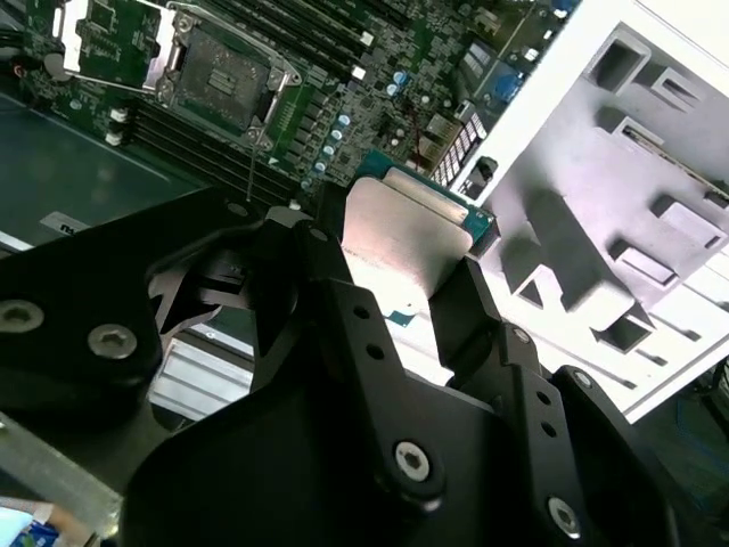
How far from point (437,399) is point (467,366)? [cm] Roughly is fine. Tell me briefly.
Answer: Straight-line distance, point (467,366) to point (437,399): 4 cm.
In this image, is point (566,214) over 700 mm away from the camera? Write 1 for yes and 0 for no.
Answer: 0
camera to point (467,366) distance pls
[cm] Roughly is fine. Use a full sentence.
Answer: Point (467,366) lies at roughly 12 cm from the camera.
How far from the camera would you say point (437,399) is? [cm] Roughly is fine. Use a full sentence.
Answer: The range from the camera to point (437,399) is 8 cm.
